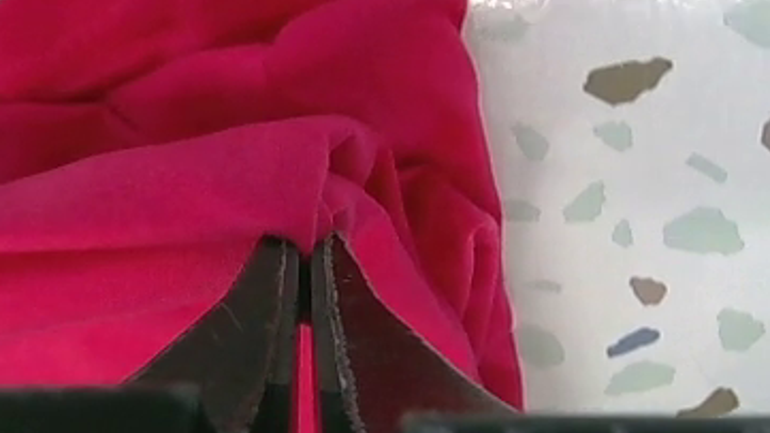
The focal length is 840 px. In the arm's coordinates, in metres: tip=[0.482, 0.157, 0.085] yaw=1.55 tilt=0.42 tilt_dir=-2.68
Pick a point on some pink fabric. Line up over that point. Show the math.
Pink fabric: at (5, 197)
Where the gripper would land: (353, 111)
Gap right in the image ≈ -0.066 m
Gap up in the image ≈ -0.007 m
Image right, in the arm's axes = (cos(yaw), sin(yaw)) = (cos(1.55), sin(1.55)) = (0.021, 1.000)
Image up, in the arm's axes = (-sin(yaw), cos(yaw)) = (-1.000, 0.021)
Move = gap right × image right + gap up × image up = -0.066 × (0.021, 1.000) + (-0.007) × (-1.000, 0.021) = (0.006, -0.066) m
Goal = tip + move = (0.482, 0.157) + (0.006, -0.066) = (0.488, 0.091) m
Length of the move = √(0.006² + (-0.066)²) = 0.066 m
Lined up to begin with (within 0.02 m)? 0.066 ≥ 0.02, so no
